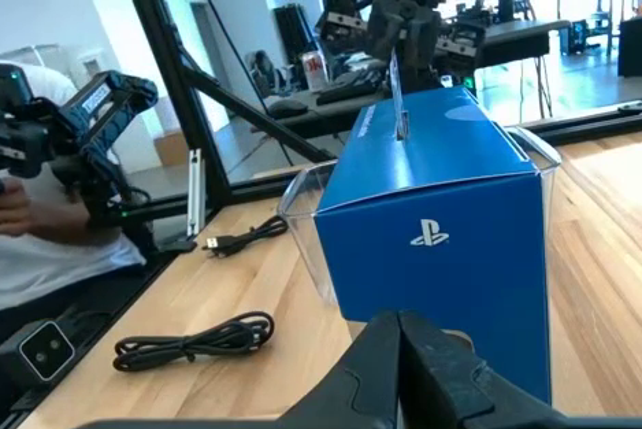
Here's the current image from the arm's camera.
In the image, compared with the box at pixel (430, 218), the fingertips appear lower.
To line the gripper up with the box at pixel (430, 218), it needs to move 0.9cm right.
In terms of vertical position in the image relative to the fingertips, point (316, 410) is further down.
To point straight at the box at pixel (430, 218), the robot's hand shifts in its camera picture up.
